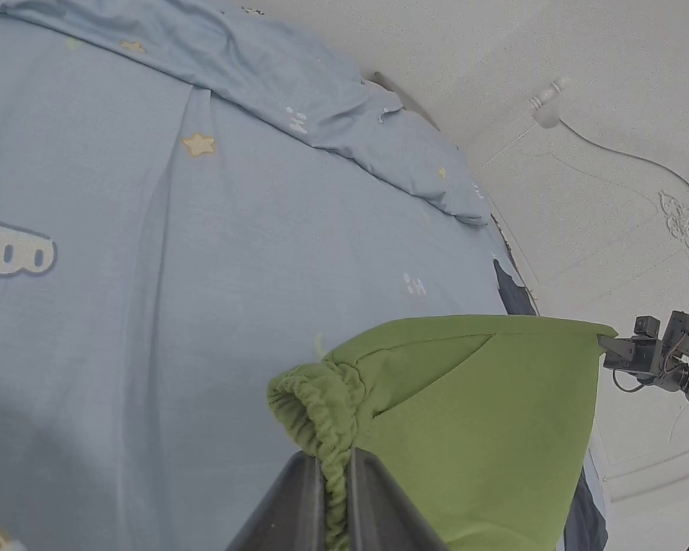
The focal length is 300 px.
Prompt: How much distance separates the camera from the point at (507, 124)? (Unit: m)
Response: 1.121 metres

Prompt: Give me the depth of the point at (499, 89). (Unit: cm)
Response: 121.5 centimetres

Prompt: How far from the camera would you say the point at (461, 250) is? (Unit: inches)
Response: 25.1 inches

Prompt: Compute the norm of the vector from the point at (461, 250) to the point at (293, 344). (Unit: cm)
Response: 51.6 centimetres

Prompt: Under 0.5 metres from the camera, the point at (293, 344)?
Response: yes

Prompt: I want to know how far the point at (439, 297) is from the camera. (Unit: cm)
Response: 43.7 centimetres

